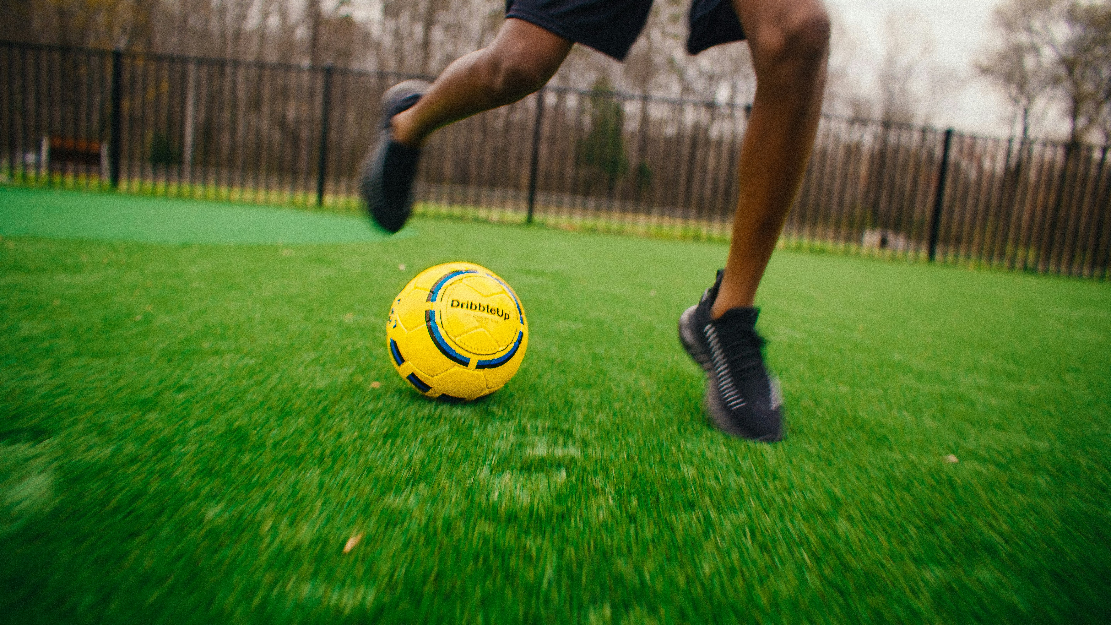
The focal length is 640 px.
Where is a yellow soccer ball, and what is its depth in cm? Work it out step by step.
Location: (457, 331)
Edges: (386, 336), (528, 327)
Apparent size = √((528 − 386)² + (336 − 327)²) = 142 px
Real size ≈ 21.6 cm
Depth = focal length × real size ÷ apparent size = 640 × 21.6 ÷ 142 = 97.4 cm
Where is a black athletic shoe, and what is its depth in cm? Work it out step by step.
Location: (732, 369)
Edges: (703, 294), (763, 440)
Apparent size = √((763 − 703)² + (440 − 294)²) = 158 px
Real size ≈ 24.8 cm
Depth = focal length × real size ÷ apparent size = 640 × 24.8 ÷ 158 = 100.5 cm
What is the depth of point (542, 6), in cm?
105.0
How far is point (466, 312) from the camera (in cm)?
97.1
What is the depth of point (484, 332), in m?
0.97
